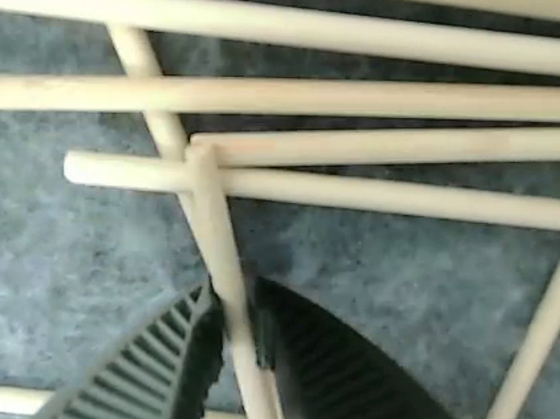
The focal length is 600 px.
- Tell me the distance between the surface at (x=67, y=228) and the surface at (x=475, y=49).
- 8.4 cm
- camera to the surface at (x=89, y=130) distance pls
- 11.1 cm
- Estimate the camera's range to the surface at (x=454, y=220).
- 12.2 cm
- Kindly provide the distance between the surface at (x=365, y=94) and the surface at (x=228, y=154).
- 2.6 cm
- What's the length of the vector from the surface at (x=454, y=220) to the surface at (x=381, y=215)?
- 1.5 cm
